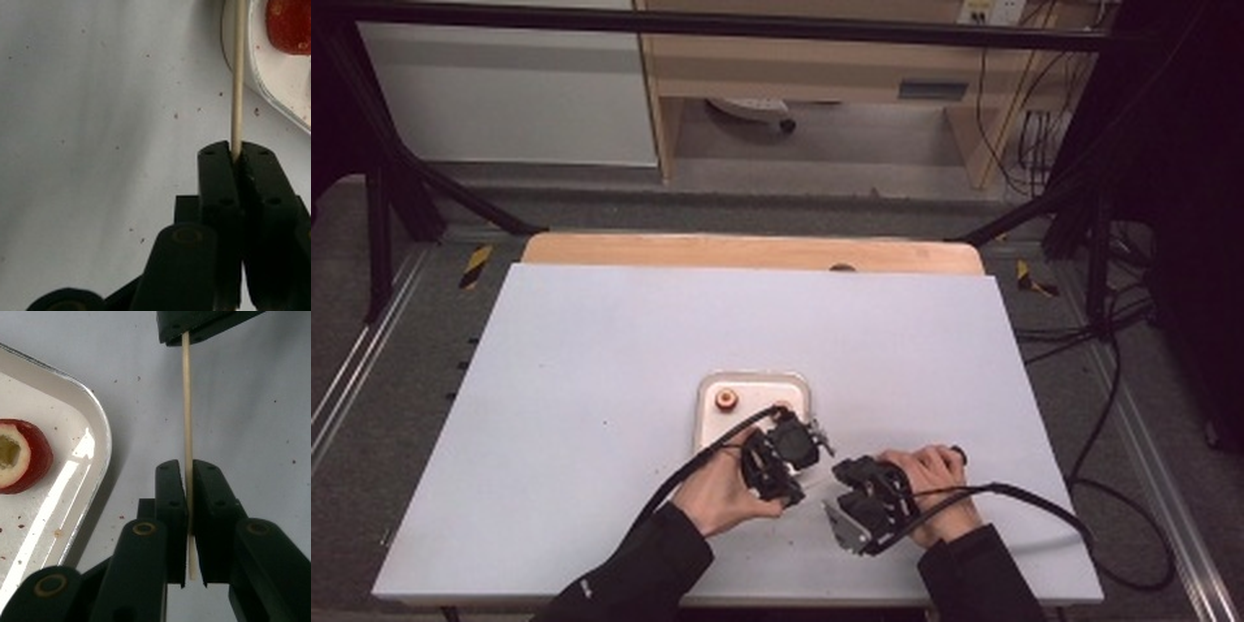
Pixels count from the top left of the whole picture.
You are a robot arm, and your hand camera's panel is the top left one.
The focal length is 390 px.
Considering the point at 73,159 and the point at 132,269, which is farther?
the point at 132,269

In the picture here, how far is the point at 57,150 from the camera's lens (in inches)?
4.30

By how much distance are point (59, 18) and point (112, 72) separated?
0.068 ft

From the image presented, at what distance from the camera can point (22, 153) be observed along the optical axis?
0.340ft

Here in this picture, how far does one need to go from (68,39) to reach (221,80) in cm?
6.2

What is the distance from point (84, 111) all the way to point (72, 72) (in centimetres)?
1.1

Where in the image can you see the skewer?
(237,61)

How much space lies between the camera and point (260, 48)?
0.149m

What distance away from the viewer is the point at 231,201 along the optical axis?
0.245 feet

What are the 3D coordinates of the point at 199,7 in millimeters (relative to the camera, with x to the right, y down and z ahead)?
(15, -50, 129)

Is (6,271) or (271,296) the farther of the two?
(6,271)

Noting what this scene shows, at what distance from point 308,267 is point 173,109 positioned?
82 mm

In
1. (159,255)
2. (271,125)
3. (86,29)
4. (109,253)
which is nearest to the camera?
(159,255)

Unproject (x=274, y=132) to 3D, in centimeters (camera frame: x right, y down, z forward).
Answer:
(5.5, -1.1, 17.3)

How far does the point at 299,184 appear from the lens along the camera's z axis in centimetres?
19.9

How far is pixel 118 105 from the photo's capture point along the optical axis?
0.388 ft

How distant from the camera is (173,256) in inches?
2.49

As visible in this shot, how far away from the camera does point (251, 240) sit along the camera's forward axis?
7.8 cm
